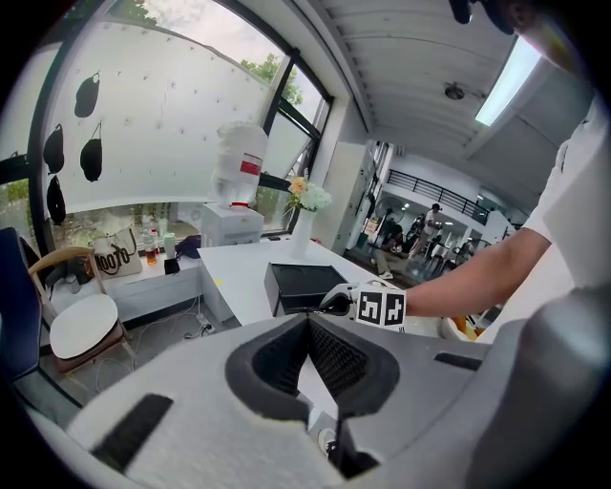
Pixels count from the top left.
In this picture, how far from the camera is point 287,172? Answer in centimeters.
Depth: 200.3 cm.
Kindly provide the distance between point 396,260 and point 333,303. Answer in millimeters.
Roughly 2744 mm.
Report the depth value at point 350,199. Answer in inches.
Maybe 70.7 in.
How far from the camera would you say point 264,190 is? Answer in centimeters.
180.2 cm, roughly.
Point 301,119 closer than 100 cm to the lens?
no
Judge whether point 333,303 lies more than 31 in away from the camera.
no
